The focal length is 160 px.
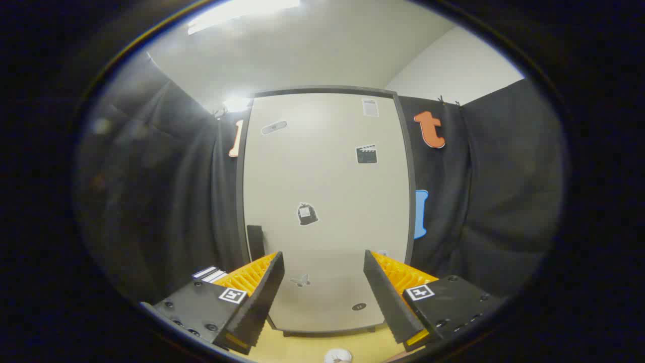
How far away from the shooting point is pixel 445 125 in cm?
72.0

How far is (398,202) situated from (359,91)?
0.31 meters

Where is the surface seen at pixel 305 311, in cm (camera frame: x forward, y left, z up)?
(29.5, 5.5, -35.0)

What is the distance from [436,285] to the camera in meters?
0.06

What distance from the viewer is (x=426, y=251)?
0.74 m

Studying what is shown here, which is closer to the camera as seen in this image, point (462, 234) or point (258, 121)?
point (258, 121)

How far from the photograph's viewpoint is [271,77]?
4.954 feet

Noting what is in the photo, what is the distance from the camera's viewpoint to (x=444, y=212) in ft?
2.38

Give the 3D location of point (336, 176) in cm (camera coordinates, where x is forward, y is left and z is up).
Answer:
(31.0, -1.7, 2.5)

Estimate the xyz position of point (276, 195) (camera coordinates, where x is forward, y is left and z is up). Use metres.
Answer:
(0.304, 0.096, -0.016)

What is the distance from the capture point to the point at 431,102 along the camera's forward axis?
2.432 feet

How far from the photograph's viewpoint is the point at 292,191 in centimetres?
30.5

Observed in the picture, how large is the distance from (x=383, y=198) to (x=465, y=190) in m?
0.79

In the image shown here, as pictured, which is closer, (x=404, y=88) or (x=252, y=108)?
(x=252, y=108)

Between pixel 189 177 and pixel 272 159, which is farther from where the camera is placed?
pixel 189 177

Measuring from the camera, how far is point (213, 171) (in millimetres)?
853

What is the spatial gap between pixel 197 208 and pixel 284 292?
0.77 m

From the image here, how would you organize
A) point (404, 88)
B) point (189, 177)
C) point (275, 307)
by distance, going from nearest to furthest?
point (275, 307)
point (189, 177)
point (404, 88)

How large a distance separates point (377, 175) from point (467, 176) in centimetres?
82.0

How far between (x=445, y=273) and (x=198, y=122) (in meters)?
1.93

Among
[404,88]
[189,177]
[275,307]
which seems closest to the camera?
[275,307]

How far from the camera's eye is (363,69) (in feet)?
4.62

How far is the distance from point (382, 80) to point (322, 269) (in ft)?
7.57
